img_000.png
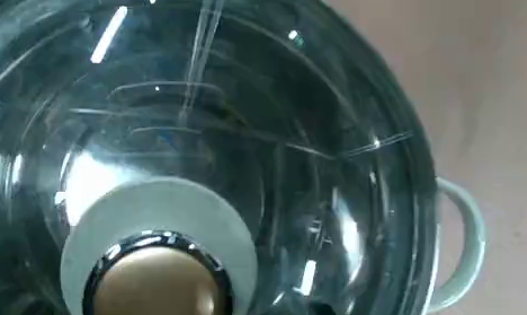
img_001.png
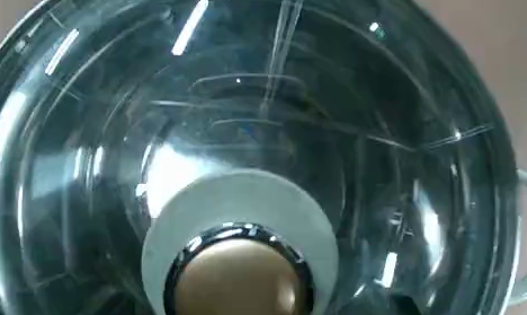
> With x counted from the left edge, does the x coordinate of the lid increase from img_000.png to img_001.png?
Yes
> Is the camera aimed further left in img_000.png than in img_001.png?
No
